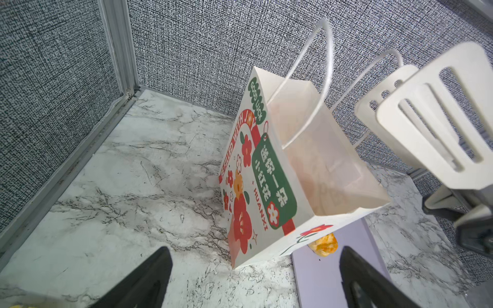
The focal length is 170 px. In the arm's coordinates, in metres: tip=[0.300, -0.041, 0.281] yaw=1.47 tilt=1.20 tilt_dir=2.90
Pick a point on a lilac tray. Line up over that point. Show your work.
Lilac tray: pixel (317, 273)
Where the gripper would land: (196, 294)
Offset right in the image ≈ 0.248 m
Offset up in the image ≈ 0.039 m
Image right, in the arm's axes = (cos(yaw), sin(yaw)) = (cos(1.47), sin(1.47)) = (0.101, 0.995)
Image up, in the arm's axes = (-sin(yaw), cos(yaw)) = (-0.995, 0.101)
Move = offset right × image right + offset up × image up = 0.248 × (0.101, 0.995) + 0.039 × (-0.995, 0.101) = (-0.014, 0.251) m
Target = tip + move = (0.300, -0.041) + (-0.014, 0.251) = (0.286, 0.210) m
Length of the move = √((-0.014)² + 0.251²) = 0.251 m
Lined up to begin with (within 0.02 m)? 0.251 ≥ 0.02, so no
